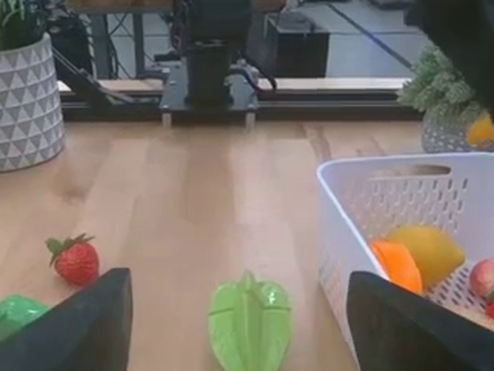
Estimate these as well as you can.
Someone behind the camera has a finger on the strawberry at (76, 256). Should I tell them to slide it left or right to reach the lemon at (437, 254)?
right
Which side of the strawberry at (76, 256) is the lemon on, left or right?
right
